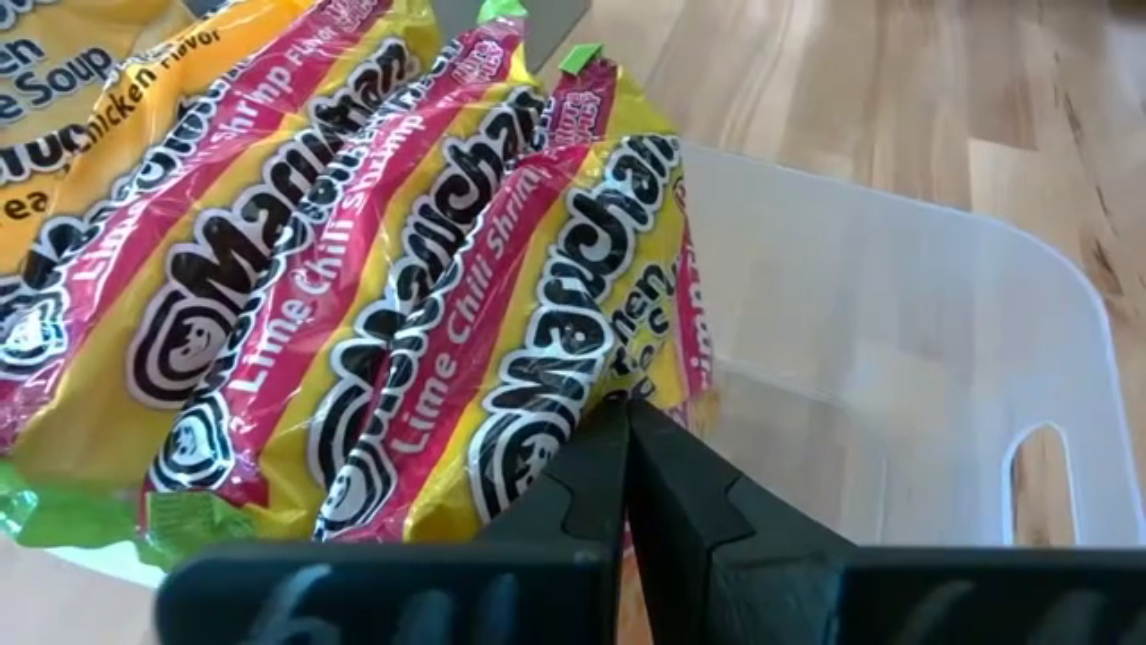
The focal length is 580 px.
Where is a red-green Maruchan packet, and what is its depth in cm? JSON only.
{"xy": [547, 305], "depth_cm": 9.5}
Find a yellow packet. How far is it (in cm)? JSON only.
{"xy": [120, 119], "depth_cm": 12.5}
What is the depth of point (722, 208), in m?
0.256
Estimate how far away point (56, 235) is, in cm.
11.5
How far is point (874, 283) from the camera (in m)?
0.232
